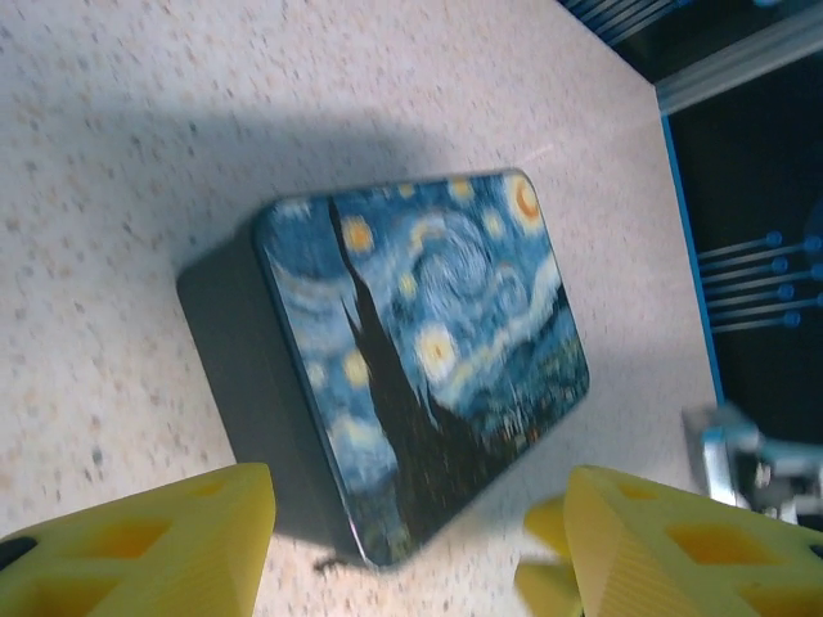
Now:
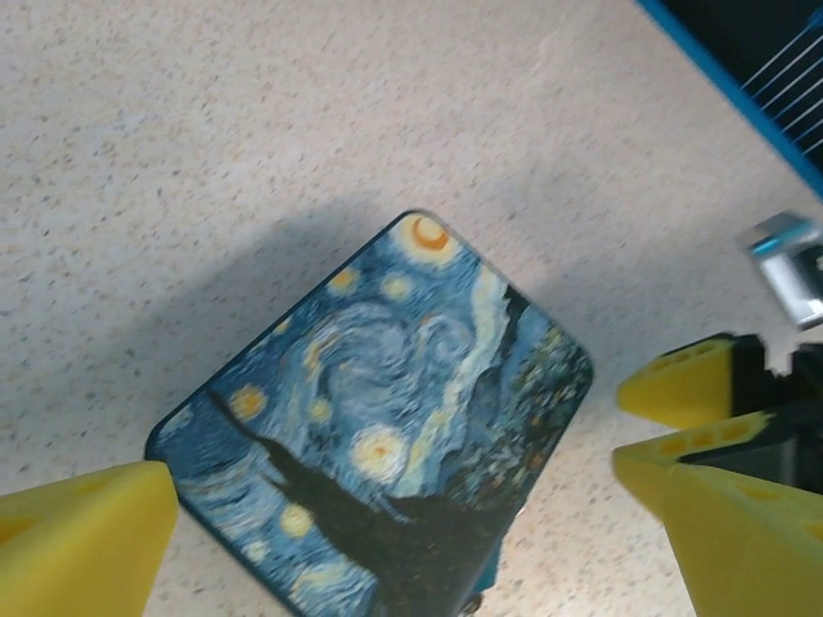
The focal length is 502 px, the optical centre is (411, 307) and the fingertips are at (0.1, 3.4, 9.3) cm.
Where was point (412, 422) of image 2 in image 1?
[467, 343]
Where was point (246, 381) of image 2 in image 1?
[362, 215]
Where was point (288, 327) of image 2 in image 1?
[411, 196]
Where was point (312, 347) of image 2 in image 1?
[421, 225]
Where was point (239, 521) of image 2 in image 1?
[311, 334]
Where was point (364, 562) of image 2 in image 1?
[392, 439]
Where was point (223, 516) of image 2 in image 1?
[299, 320]
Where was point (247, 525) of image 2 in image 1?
[316, 342]
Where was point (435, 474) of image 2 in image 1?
[468, 401]
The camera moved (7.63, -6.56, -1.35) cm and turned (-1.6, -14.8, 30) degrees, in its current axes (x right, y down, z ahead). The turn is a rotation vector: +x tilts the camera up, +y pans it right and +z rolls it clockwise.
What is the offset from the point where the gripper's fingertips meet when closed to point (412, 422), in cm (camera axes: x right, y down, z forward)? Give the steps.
In image 1: (467, 343)
Lens distortion: small
Corrected for the turn = (467, 343) rotated by (1.6, 14.8, -30) degrees = (607, 262)
Parallax in x = 607 - 412 = 195 px
Pixels from centre = 607 - 411 = 196 px
Depth = (focal length * move right - pixels from centre * move ahead) / parallax = (502 * 7.63 - 196 * (-1.35)) / 195 = (3830.26 - (-264.6)) / 195 = 4094.86 / 195 = 21.0 cm
Right of the camera = (x - centre x) * depth / focal length = (412 - 411) * 21.0 / 502 = 0.0 cm
Down from the camera = (y - centre y) * depth / focal length = (422 - 307) * 21.0 / 502 = 4.8 cm
From the fingertips = (right, down, depth) - fingertips = (0.0, 4.8, 21.0) - (0.1, 3.4, 9.3) = (-0.1, 1.4, 11.7) cm
Between the fingers? no
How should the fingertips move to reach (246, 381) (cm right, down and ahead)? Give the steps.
In image 1: (362, 215)
Lens distortion: small
Corrected for the turn = (362, 215) rotated by (1.6, 14.8, -30) degrees = (443, 205)
Parallax in x = 443 - 246 = 197 px
Pixels from centre = 443 - 411 = 32 px
Depth = (focal length * move right - pixels from centre * move ahead) / parallax = (502 * 7.63 - 32 * (-1.35)) / 197 = (3830.26 - (-43.2)) / 197 = 3873.46 / 197 = 19.7 cm
Right of the camera = (x - centre x) * depth / focal length = (246 - 411) * 19.7 / 502 = -6.5 cm
Down from the camera = (y - centre y) * depth / focal length = (381 - 307) * 19.7 / 502 = 2.9 cm
From the fingertips = (right, down, depth) - fingertips = (-6.5, 2.9, 19.7) - (0.1, 3.4, 9.3) = (-6.6, -0.5, 10.4) cm
Between the fingers? no
